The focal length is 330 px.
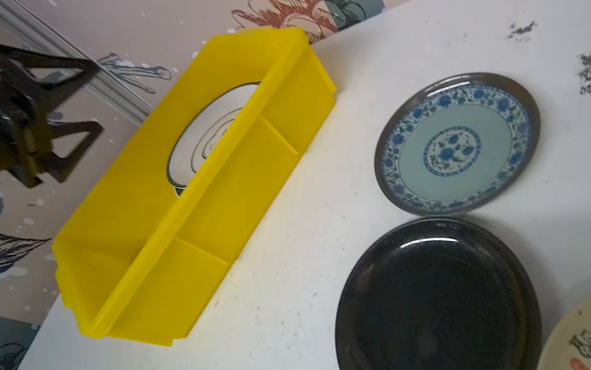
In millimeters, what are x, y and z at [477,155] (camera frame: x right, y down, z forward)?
(164, -25, 275)

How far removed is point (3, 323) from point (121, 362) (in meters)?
0.36

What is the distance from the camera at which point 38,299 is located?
72.0 cm

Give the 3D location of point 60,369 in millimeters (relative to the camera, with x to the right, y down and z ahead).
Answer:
(-328, 249, 537)

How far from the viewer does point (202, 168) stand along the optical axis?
1.189 feet

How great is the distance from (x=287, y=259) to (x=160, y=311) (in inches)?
5.36

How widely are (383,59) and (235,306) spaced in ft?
1.12

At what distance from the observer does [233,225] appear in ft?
1.30

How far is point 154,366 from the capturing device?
412 millimetres

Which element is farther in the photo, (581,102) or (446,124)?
(446,124)

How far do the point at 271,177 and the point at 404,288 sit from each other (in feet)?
0.70

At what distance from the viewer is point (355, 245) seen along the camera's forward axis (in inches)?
12.46

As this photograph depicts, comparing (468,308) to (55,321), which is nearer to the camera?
(468,308)

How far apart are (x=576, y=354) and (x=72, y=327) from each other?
2.180 ft

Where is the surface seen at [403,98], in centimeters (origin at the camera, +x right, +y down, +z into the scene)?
(12.8, -9.5, 37.9)

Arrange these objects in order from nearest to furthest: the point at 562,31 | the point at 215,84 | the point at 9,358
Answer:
the point at 562,31
the point at 215,84
the point at 9,358

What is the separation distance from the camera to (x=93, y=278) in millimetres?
448

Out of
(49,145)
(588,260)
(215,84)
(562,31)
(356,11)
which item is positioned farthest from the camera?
(215,84)

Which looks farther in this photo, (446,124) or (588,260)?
(446,124)

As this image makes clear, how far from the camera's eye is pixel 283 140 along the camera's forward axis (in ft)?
1.35

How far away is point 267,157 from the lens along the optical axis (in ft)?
1.32

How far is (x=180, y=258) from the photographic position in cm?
36.7

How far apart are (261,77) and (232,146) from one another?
0.747 ft
